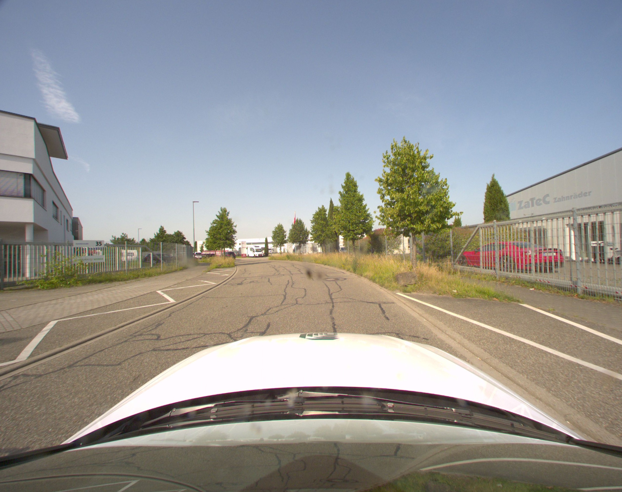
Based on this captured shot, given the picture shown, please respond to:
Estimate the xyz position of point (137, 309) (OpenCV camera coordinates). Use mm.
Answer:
(-4893, 1748, 6390)

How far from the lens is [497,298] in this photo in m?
5.72

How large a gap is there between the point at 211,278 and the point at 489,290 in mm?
12107

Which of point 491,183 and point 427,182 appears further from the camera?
point 491,183

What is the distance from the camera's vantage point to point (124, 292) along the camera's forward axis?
354 inches

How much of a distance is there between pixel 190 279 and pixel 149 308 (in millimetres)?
6488

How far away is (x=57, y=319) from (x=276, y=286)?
19.5 feet

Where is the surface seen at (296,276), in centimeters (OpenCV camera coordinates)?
(-96, 164, 1220)

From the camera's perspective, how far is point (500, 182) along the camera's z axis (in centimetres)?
1847

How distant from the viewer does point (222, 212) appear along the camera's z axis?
2368cm

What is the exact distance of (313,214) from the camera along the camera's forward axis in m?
25.0

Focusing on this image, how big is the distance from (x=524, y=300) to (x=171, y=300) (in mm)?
9695

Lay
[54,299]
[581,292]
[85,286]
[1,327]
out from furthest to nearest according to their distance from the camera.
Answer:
1. [85,286]
2. [54,299]
3. [581,292]
4. [1,327]

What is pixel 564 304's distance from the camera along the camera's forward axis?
196 inches

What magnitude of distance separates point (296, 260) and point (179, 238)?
2654cm

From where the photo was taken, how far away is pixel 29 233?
15.0 metres

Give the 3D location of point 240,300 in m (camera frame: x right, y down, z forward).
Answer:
(-2.23, 1.66, 6.96)

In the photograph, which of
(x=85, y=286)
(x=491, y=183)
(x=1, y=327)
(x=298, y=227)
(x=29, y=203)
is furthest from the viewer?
(x=298, y=227)

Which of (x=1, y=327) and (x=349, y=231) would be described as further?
(x=349, y=231)

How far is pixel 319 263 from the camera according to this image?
2195 centimetres

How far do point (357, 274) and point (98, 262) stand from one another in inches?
542

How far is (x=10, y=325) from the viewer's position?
5199 millimetres
